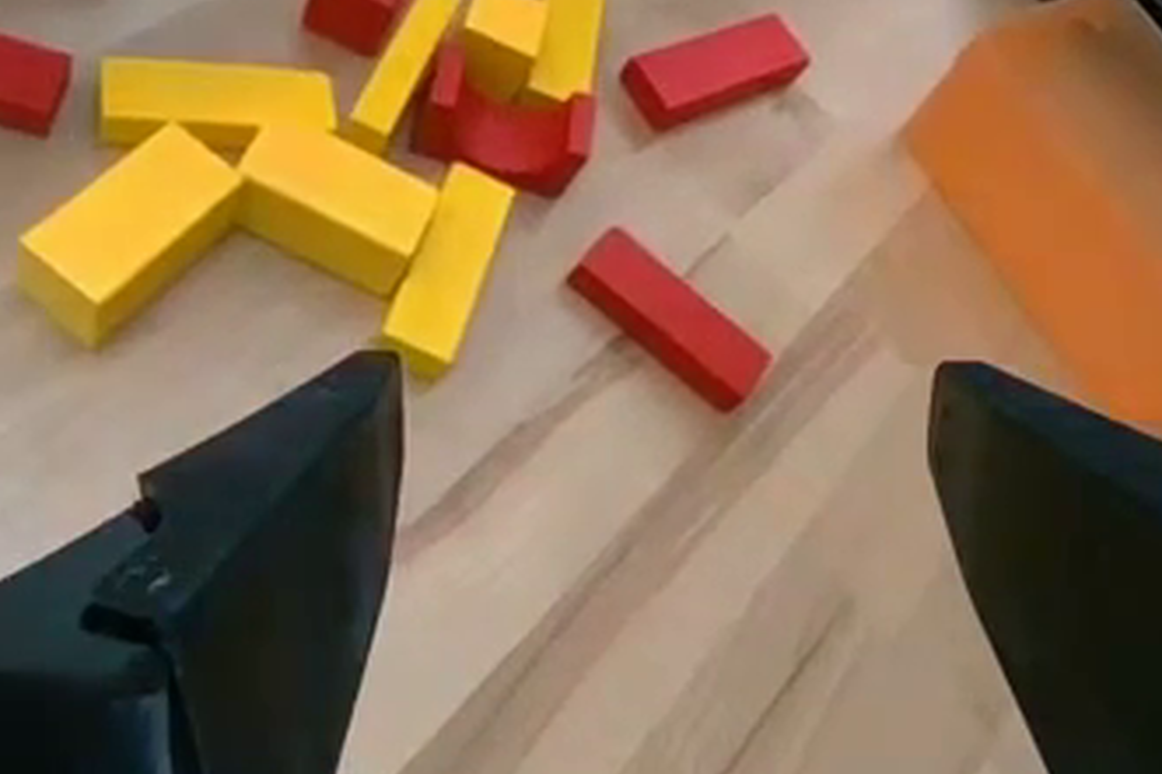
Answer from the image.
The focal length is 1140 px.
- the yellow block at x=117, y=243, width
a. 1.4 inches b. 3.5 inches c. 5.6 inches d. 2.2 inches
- a
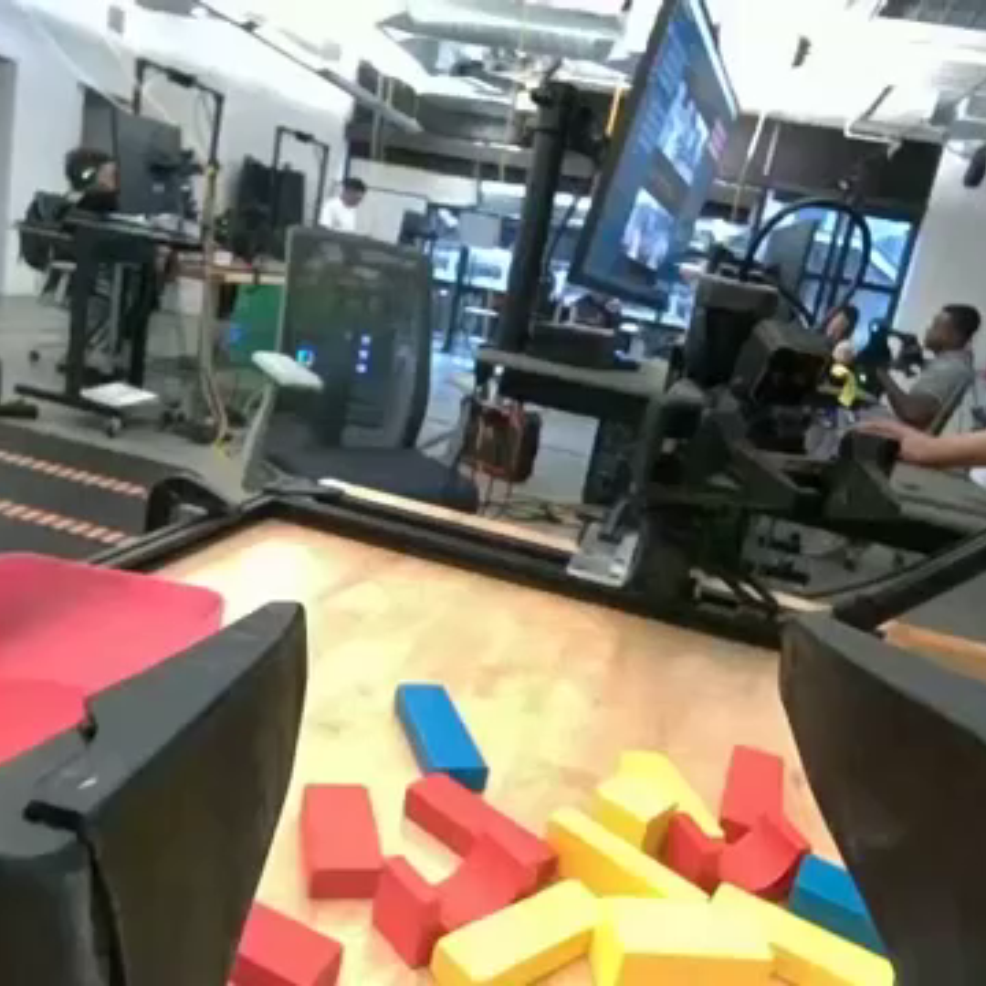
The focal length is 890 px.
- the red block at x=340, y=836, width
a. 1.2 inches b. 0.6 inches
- a
